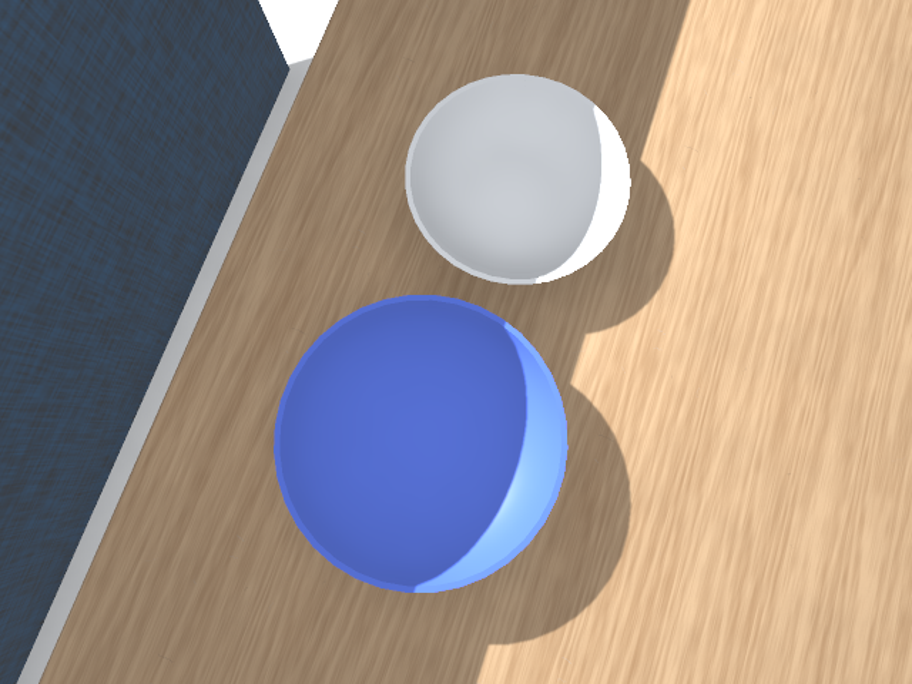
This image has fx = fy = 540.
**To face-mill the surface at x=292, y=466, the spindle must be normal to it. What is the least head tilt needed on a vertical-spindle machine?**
65 deg

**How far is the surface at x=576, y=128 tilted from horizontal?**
49 deg

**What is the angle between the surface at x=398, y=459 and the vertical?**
90 deg

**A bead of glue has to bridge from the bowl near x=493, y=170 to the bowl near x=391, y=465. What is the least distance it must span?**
0.7 inches

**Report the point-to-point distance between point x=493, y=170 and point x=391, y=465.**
7.3 inches

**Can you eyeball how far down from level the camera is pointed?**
80 deg

